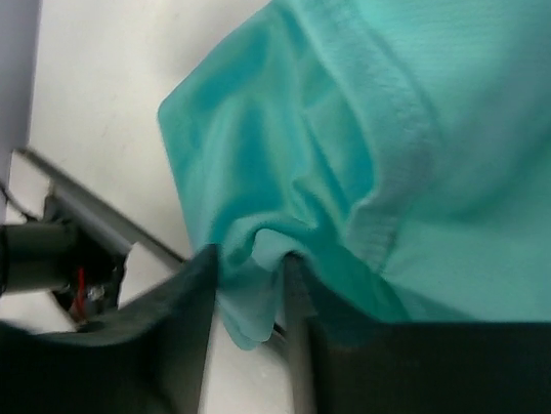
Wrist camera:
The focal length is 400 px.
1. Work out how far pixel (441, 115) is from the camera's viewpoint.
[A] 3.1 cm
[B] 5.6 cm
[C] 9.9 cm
C
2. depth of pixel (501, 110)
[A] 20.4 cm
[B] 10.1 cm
B
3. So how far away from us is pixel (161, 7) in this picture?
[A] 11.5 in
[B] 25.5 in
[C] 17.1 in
A
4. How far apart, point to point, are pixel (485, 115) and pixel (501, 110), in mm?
4 mm
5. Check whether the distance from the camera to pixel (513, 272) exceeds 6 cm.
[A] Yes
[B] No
A
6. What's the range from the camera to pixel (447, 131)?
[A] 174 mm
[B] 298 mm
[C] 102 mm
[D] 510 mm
C
